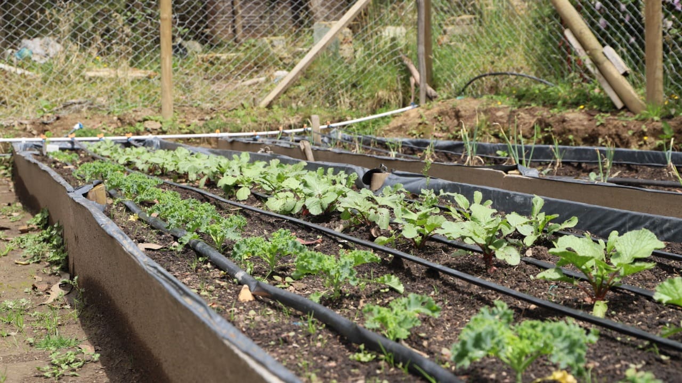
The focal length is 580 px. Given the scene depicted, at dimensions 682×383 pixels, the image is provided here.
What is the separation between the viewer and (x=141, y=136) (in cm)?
632

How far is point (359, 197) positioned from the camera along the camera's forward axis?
2.83 m

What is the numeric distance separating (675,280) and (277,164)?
8.61 ft

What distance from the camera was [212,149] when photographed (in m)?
5.33

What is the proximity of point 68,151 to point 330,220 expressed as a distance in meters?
3.87

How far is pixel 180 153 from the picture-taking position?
4.61m

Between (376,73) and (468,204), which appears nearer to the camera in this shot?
(468,204)

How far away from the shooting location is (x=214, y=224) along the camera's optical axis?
250cm

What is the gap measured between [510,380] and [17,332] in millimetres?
2178

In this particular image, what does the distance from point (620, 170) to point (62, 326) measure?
382 cm

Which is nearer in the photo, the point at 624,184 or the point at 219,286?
the point at 219,286

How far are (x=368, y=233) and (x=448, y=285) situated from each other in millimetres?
729

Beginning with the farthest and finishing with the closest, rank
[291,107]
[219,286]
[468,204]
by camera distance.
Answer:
[291,107] → [468,204] → [219,286]

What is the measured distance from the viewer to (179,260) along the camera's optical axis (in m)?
2.47

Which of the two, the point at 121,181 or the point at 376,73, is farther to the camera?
the point at 376,73

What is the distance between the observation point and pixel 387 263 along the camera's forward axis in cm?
237

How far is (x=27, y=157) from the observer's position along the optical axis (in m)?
4.90

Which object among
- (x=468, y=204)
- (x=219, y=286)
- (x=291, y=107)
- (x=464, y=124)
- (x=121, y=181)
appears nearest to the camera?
(x=219, y=286)

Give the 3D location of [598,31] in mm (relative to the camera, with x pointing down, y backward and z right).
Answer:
(-1807, -6574, 2911)

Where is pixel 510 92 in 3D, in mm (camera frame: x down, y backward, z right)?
(-1192, -7000, 2046)

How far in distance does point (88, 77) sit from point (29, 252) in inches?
191

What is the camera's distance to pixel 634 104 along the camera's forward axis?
526 centimetres

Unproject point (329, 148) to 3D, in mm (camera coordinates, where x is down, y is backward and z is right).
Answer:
(-394, -5328, -110)
